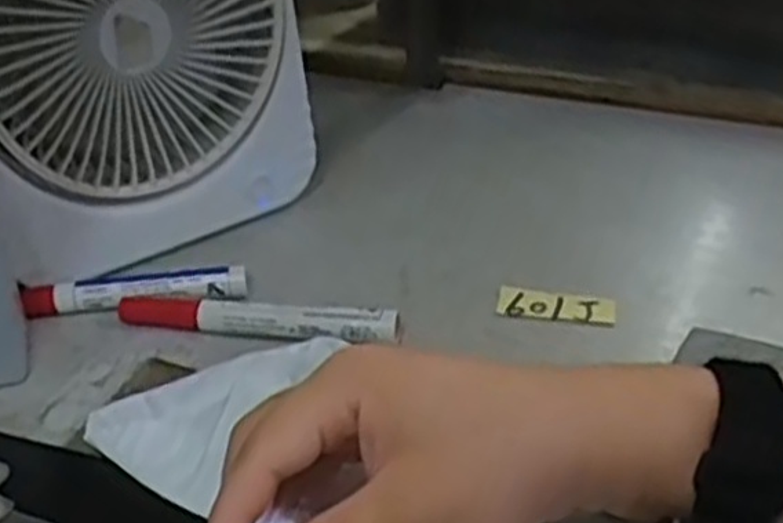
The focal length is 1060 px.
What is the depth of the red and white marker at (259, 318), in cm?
51.5
